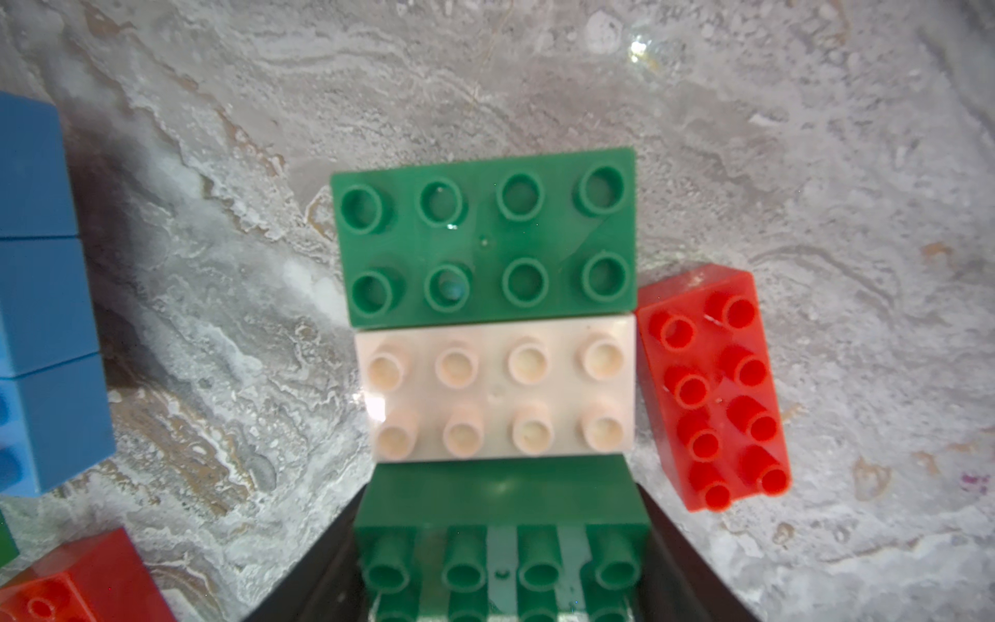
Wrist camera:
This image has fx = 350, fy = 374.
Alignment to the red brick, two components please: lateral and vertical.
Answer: Right 6.1 cm, up 2.3 cm.
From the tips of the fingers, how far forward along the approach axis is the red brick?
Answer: 1.8 cm.
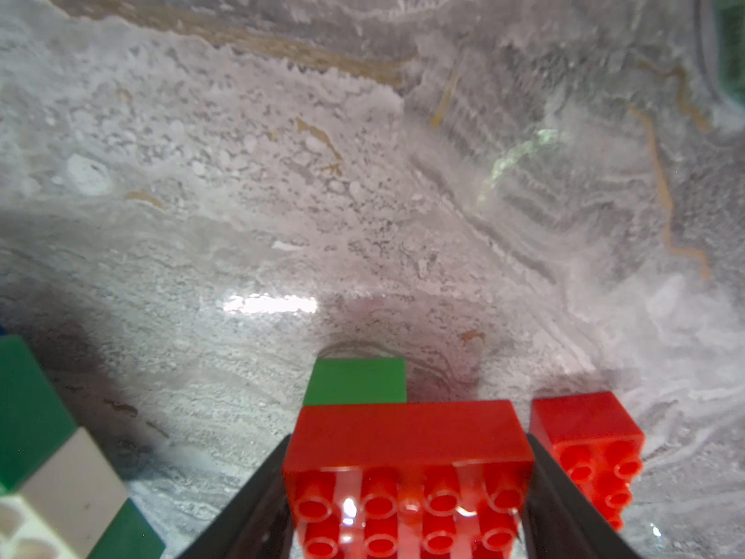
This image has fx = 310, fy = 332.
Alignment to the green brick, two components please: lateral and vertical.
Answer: Left 1.7 cm, up 1.2 cm.
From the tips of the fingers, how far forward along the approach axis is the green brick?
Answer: 1.3 cm.
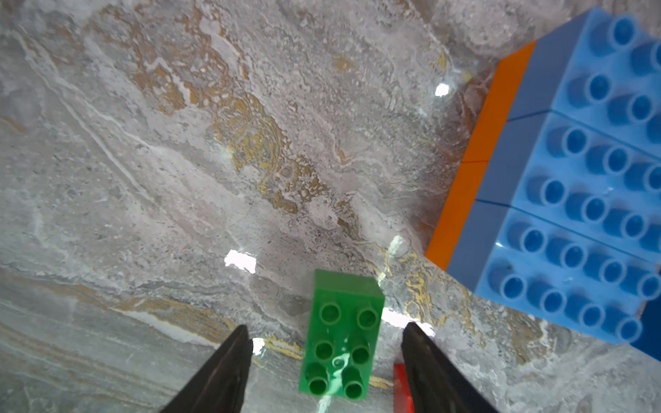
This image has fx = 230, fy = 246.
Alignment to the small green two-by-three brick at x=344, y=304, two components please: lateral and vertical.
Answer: Right 0.7 cm, up 0.6 cm.
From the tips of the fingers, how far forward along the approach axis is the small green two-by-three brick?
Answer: 0.9 cm.
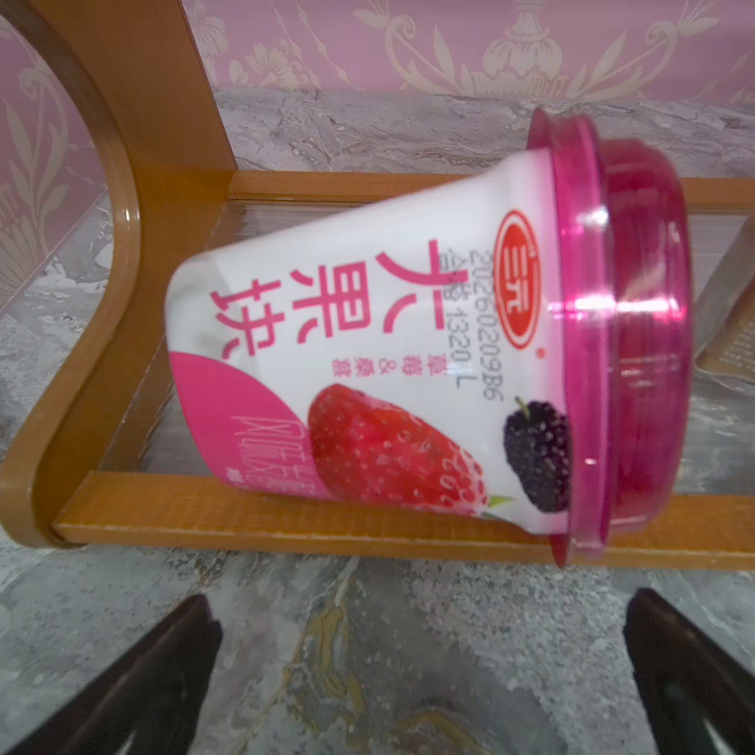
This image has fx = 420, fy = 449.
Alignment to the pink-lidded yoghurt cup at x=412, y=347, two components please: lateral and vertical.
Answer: Left 0.2 cm, up 5.3 cm.
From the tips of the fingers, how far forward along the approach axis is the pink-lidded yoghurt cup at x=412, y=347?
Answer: 1.7 cm.
